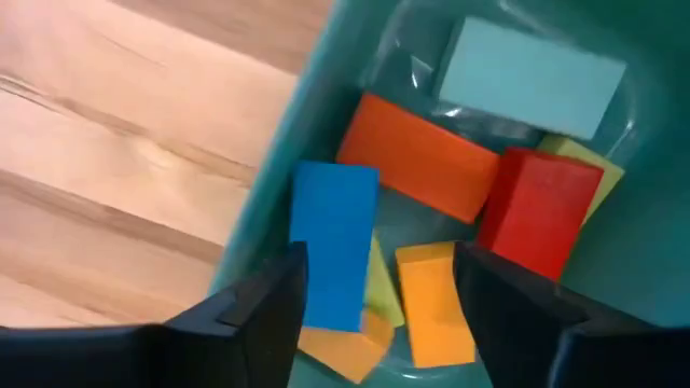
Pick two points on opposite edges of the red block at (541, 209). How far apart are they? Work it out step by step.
True size: about 3.5 cm
Edges: (492, 190), (580, 225)
Apparent size = sqrt((580 - 492)^2 + (225 - 190)^2) = 95 px
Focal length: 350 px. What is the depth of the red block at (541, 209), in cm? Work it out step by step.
Distance from the camera = focal length * true size / apparent size = 350 * 3.5 / 95 = 12.9 cm
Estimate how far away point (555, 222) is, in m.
0.132
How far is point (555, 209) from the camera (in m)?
0.130
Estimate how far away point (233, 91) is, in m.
0.147
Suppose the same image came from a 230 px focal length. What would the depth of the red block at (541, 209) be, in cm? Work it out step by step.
Distance from the camera = focal length * true size / apparent size = 230 * 3.5 / 95 = 8.5 cm
